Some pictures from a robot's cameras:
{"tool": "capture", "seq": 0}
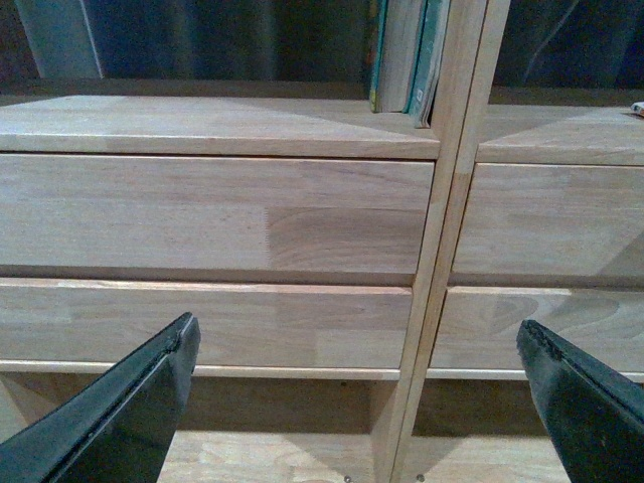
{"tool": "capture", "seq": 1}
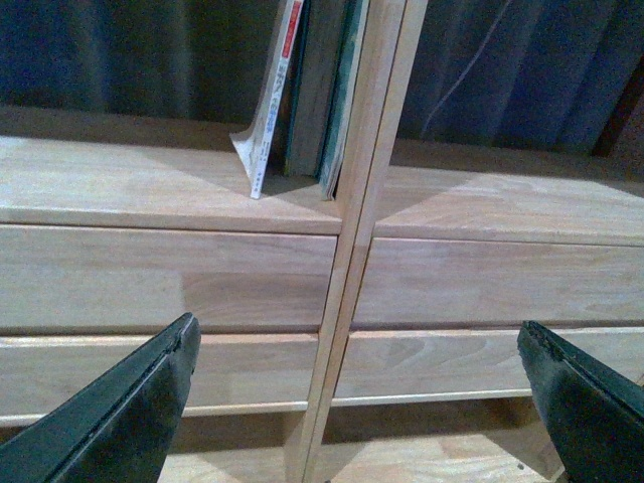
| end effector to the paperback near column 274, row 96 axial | 32.3 centimeters. |
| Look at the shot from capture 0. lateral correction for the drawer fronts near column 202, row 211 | Left. |
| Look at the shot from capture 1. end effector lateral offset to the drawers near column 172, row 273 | Left 16.7 centimeters. |
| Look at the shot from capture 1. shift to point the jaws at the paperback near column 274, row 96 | Left 5.3 centimeters, up 0.3 centimeters. |
